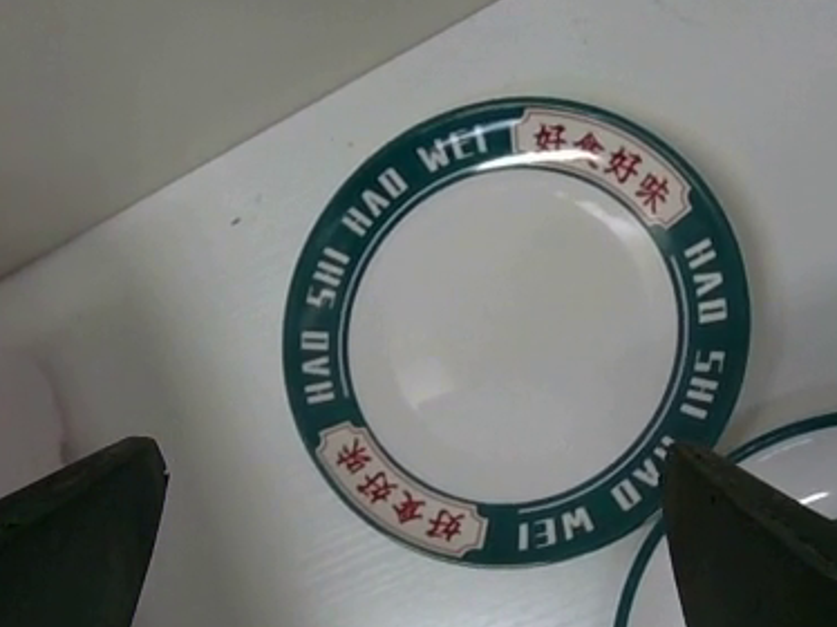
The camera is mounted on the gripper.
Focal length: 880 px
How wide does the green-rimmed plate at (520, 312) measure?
Around 7.0 inches
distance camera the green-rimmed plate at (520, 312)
Around 13.4 inches
